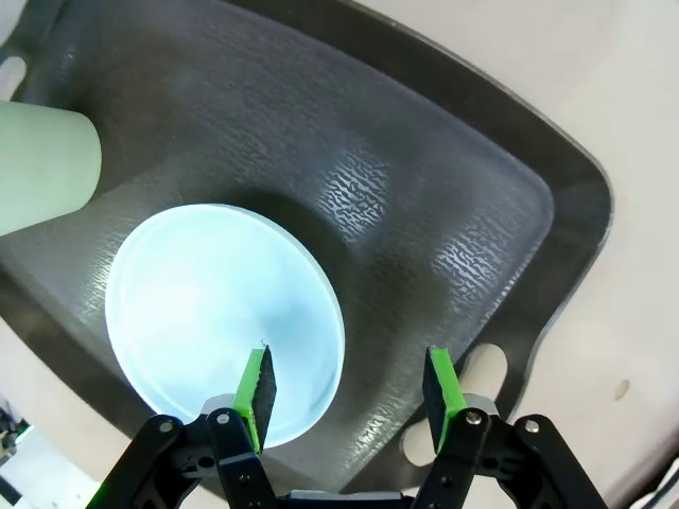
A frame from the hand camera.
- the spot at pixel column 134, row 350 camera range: 167 millimetres
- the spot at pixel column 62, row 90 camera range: 193 millimetres
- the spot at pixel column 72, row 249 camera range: 218 millimetres
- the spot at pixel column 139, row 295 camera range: 161 millimetres
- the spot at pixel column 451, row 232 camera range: 186 millimetres
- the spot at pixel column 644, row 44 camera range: 146 millimetres
